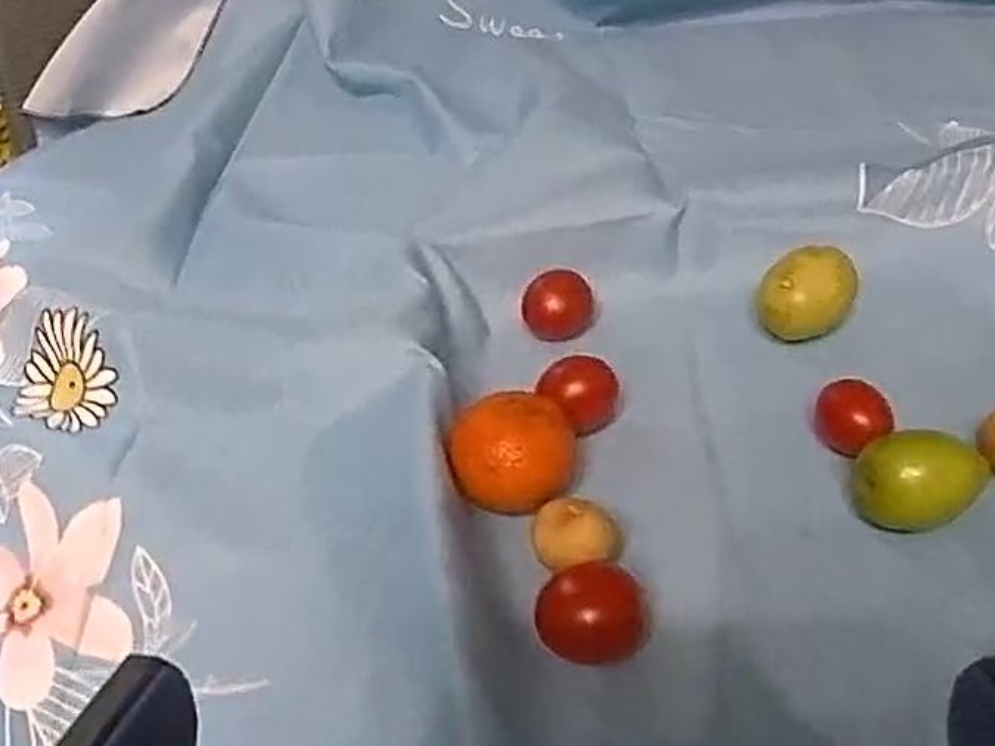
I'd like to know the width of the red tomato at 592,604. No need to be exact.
3 cm
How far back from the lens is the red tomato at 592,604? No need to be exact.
25 cm
